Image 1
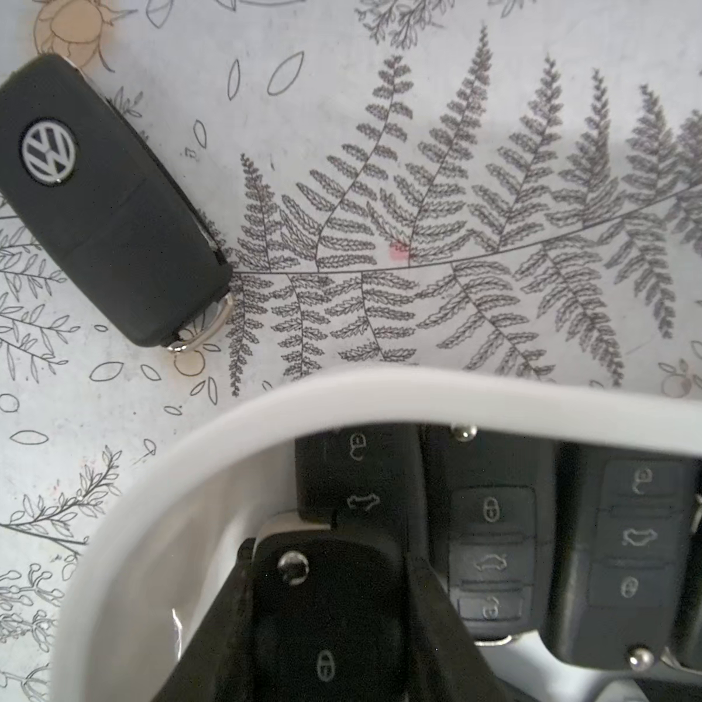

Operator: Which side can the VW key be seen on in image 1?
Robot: left
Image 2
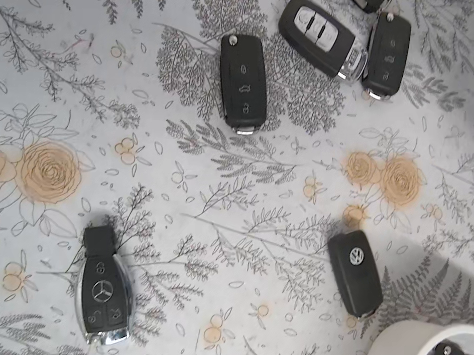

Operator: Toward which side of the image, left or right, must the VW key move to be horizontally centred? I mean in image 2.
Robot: left
